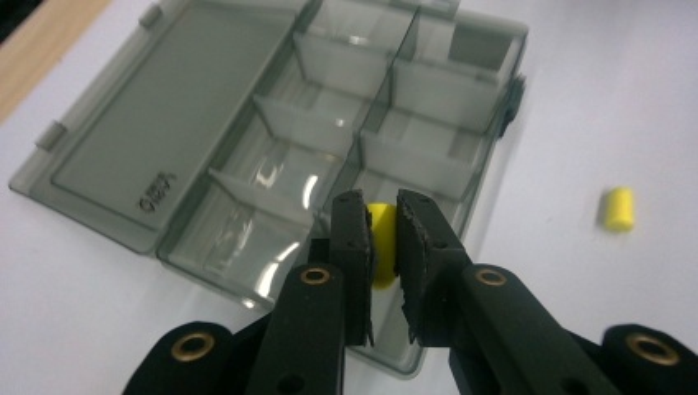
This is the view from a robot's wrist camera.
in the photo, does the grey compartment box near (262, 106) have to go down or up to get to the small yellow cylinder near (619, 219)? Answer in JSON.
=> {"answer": "down"}
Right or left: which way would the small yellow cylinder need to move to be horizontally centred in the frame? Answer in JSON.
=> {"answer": "left"}
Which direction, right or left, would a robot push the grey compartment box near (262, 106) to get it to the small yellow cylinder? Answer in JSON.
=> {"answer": "right"}
